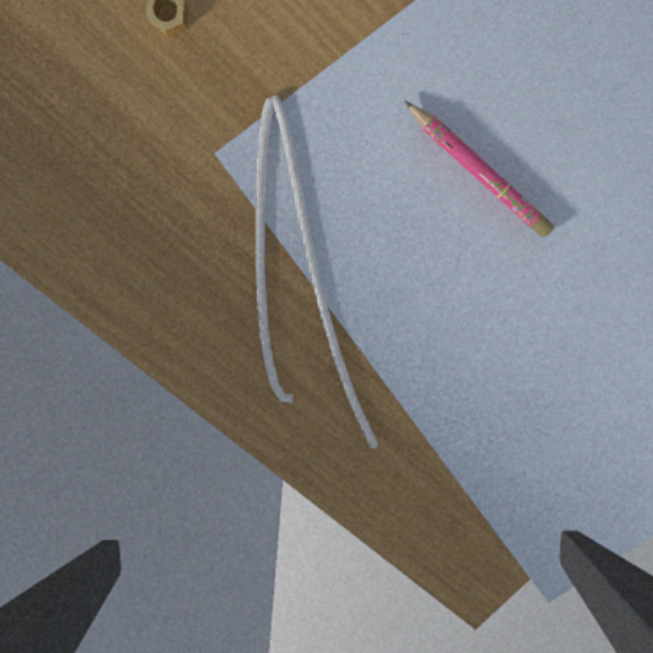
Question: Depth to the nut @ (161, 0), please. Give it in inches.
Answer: 10.4 inches

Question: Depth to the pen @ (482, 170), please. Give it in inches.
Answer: 11.3 inches

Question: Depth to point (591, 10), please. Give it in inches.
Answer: 10.9 inches

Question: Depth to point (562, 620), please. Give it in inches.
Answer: 48.7 inches

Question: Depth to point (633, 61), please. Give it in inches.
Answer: 11.2 inches

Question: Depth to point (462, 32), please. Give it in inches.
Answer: 10.9 inches

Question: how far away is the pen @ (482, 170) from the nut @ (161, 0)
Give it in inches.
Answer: 8.0 inches

